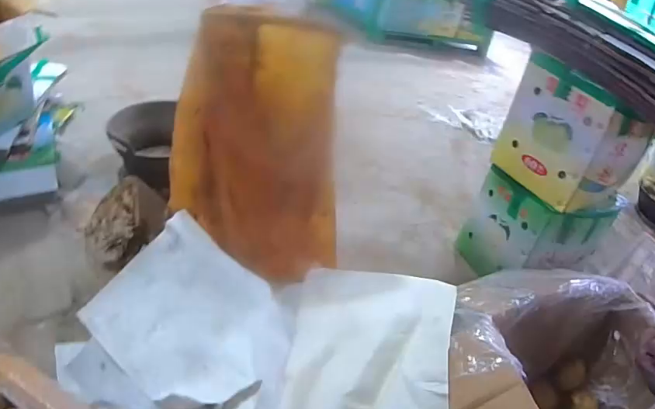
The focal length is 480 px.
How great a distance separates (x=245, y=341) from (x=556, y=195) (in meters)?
1.01

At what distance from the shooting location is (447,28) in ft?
10.17

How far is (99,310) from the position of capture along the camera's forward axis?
739 millimetres

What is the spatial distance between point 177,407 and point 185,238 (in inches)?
12.00

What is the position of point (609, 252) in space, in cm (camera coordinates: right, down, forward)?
(81.9, 13.1, 121.1)

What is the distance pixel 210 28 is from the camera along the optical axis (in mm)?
718

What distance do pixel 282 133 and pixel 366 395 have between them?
0.45 meters

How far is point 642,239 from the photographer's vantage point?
125.2cm

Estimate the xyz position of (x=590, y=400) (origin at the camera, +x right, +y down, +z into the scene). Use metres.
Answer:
(0.602, 0.441, 0.907)

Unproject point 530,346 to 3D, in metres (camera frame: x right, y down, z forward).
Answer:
(0.440, 0.304, 0.936)

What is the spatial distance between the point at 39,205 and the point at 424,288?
1082mm

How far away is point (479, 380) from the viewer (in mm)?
666

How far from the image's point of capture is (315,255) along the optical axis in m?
0.93

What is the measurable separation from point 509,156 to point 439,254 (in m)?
0.37

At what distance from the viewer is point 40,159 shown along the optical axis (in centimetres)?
131.2

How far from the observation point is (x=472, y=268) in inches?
53.91

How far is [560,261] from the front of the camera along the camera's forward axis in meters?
1.19
